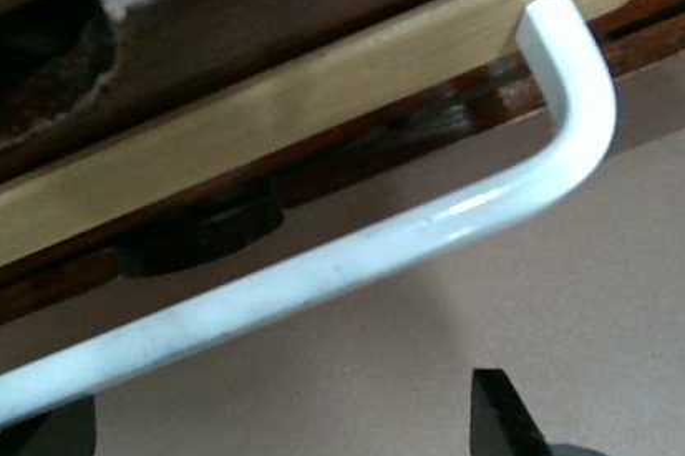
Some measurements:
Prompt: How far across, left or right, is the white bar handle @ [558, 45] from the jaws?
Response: Right 4.7 centimeters

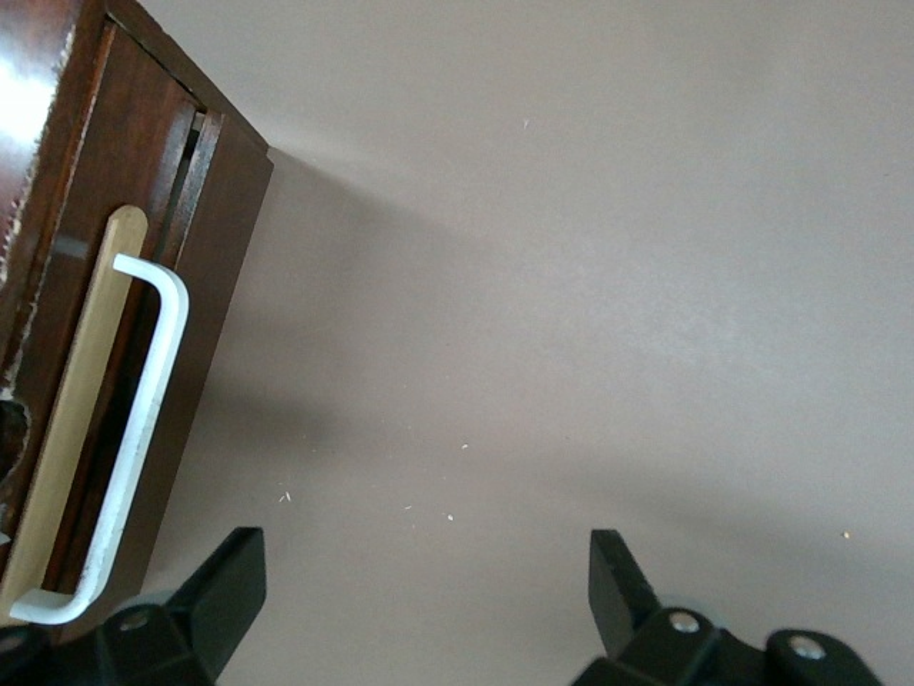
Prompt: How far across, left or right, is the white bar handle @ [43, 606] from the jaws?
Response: Left 17.3 centimeters

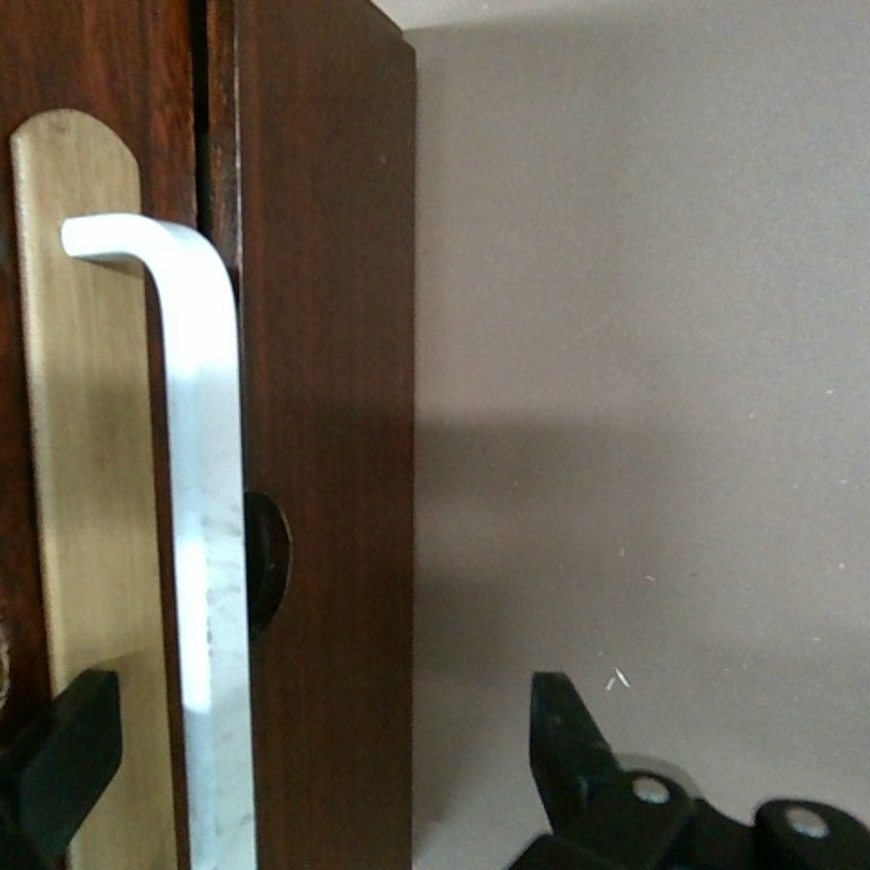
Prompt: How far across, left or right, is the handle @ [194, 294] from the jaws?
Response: Left 2.0 centimeters

